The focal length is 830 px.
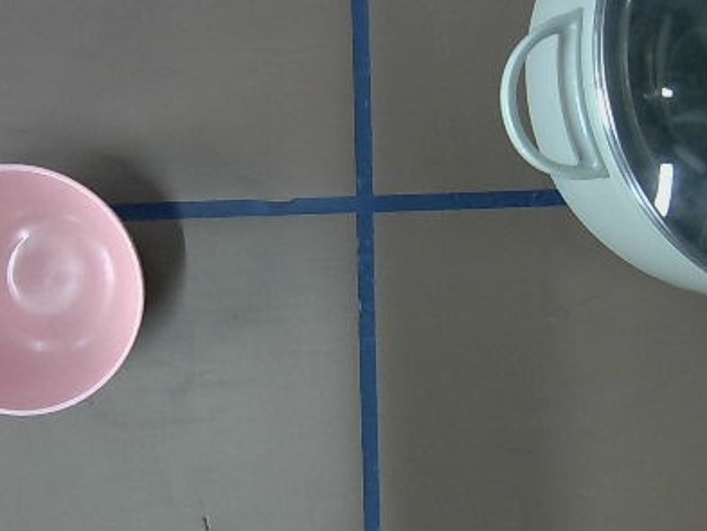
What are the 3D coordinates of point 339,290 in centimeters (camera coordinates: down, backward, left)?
(1.5, -49.4, 0.9)

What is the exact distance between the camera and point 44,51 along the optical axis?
18.64 inches

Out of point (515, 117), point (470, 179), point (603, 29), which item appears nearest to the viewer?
point (603, 29)

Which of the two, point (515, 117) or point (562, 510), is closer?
point (515, 117)

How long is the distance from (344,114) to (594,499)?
27.8 centimetres

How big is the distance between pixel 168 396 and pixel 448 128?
231 mm

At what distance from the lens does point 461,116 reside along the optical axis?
481 mm

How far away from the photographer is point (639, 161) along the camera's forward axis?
362 millimetres

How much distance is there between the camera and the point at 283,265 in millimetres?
492

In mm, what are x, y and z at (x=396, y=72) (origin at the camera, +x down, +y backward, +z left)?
(-110, -478, -25)

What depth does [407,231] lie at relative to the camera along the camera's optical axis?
1.607ft

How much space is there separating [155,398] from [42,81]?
0.651ft

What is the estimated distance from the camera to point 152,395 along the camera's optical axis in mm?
501

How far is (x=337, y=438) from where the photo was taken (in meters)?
0.506

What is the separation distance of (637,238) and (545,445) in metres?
0.165

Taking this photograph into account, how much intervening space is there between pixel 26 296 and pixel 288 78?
0.200 m

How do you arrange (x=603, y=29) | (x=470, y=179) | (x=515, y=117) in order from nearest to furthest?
(x=603, y=29)
(x=515, y=117)
(x=470, y=179)

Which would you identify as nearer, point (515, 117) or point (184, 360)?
point (515, 117)

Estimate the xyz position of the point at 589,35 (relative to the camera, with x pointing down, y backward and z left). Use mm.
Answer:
(-98, -358, -100)

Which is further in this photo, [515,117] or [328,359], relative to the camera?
[328,359]

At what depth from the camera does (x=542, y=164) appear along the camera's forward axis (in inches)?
14.36

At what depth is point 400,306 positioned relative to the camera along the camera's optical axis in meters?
0.496

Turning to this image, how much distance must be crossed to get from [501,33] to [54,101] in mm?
260
